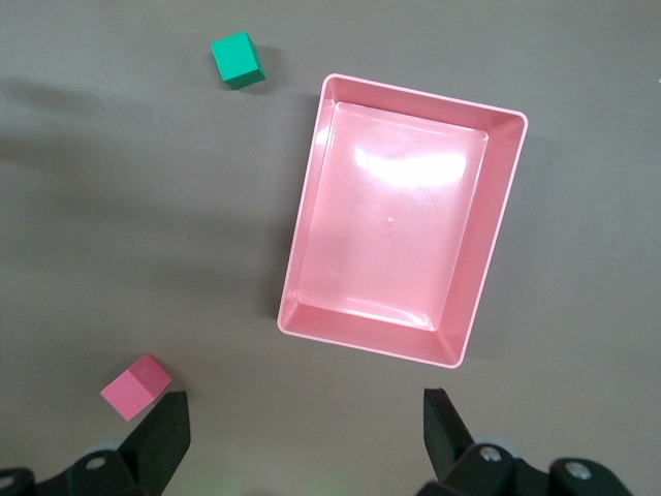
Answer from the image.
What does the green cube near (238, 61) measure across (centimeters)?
5.2 centimeters
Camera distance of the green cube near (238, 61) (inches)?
20.0 inches
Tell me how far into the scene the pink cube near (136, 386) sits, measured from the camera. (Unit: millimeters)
582 millimeters
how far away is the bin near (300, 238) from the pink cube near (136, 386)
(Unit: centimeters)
33.2 centimeters
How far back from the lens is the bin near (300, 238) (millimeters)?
523 millimeters
